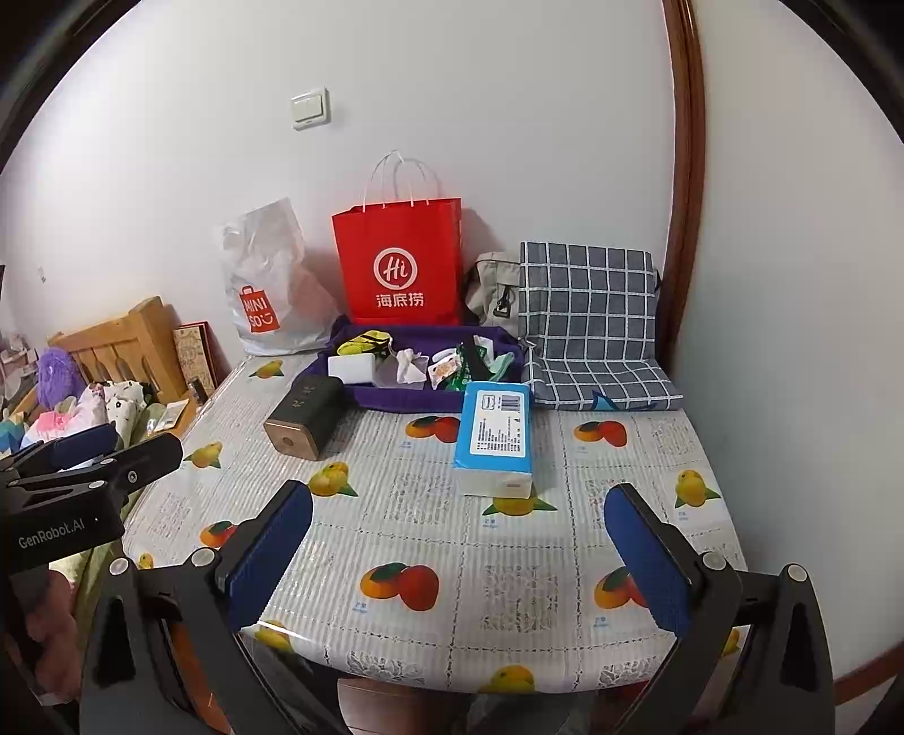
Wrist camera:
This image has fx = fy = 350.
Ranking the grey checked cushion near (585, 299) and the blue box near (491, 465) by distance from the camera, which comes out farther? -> The grey checked cushion
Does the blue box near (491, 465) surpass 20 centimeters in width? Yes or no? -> No
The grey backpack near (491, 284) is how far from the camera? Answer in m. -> 0.649 meters
